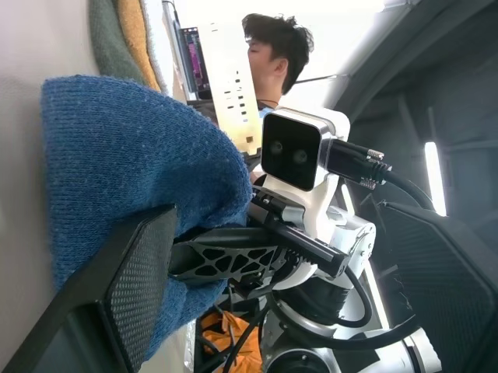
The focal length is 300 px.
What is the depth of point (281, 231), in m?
0.154
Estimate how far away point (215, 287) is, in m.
0.135
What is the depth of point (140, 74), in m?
0.197
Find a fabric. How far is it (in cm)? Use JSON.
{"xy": [128, 151], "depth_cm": 8.3}
